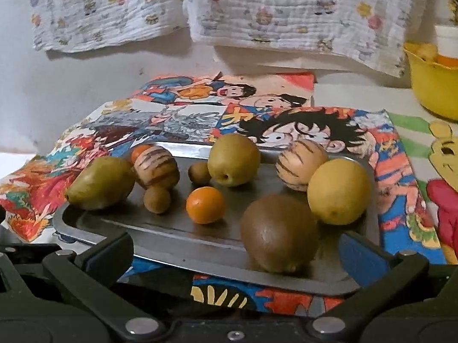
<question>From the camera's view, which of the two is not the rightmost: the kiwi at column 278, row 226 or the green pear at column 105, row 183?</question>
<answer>the green pear</answer>
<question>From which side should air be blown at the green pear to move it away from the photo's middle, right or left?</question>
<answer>right</answer>
